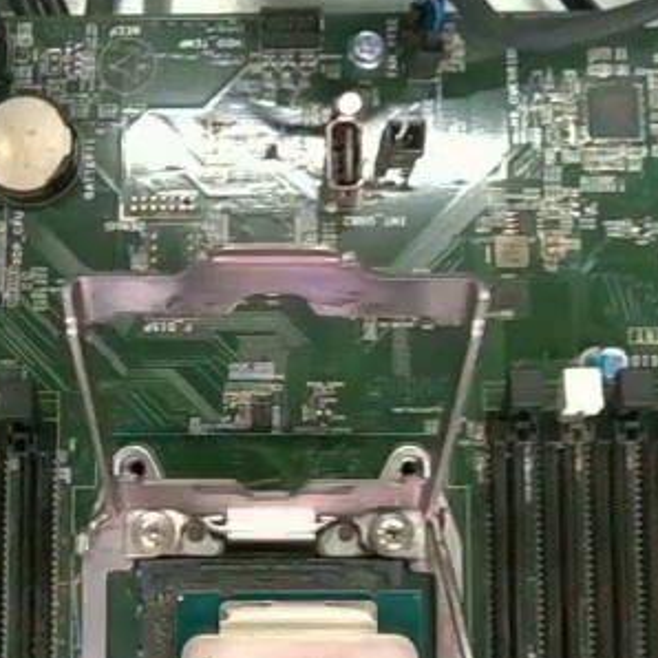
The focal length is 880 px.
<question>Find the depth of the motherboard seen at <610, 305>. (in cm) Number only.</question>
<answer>17.9</answer>
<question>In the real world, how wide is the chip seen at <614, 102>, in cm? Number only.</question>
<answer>1.2</answer>
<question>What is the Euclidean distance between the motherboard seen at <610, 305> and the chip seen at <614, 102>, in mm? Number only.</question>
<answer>43</answer>
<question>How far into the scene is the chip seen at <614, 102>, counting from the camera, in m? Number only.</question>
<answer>0.183</answer>
